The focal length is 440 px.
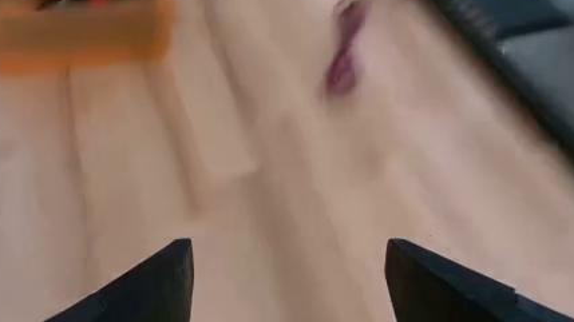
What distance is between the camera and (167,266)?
0.269ft

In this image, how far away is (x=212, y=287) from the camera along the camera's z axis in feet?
0.938

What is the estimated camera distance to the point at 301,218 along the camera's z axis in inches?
12.84

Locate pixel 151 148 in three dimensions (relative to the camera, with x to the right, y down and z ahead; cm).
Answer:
(-11.1, -1.0, 35.0)

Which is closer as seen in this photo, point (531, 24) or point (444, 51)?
point (444, 51)

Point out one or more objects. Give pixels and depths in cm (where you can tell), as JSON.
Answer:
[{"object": "orange bin", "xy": [59, 18], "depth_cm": 34.4}, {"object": "maroon cable", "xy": [345, 47]}]

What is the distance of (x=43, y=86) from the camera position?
0.380 meters

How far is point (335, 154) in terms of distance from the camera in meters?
0.366

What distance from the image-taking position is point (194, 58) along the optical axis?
42.1cm

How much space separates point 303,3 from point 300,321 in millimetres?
350

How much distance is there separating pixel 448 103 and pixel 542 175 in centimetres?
10.0

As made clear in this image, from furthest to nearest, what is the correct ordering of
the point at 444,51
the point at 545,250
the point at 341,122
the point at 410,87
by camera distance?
the point at 444,51 → the point at 410,87 → the point at 341,122 → the point at 545,250

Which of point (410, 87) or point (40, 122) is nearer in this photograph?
point (40, 122)

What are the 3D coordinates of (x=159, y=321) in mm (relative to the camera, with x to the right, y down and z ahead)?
(-22, 28, 73)

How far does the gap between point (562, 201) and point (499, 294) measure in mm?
340

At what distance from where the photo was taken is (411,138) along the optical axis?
387 mm

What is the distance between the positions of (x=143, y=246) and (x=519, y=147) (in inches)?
12.83

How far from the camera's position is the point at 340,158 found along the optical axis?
1.194 ft
